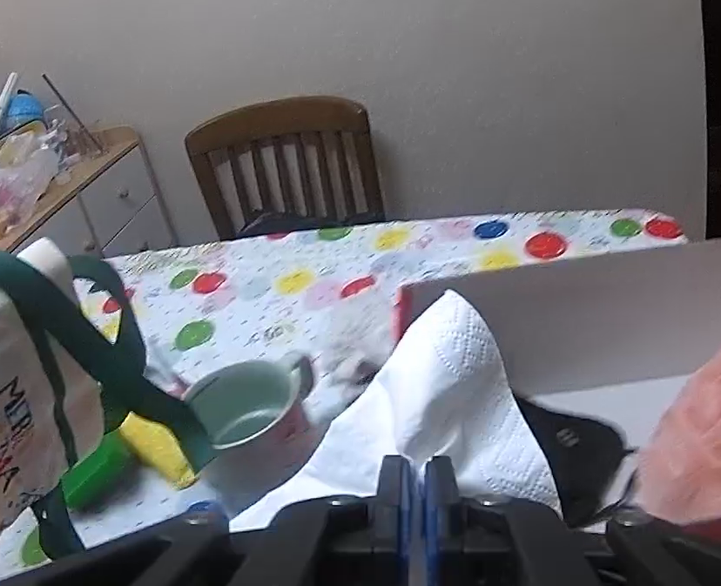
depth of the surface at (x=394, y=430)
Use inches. 5.8 inches
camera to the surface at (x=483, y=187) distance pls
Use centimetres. 140.2 centimetres
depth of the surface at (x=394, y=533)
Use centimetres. 9.7 centimetres
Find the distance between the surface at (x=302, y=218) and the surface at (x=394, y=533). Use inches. 53.5 inches
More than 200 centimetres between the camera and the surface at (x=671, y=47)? no
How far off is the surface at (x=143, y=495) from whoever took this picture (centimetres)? 45.2 centimetres
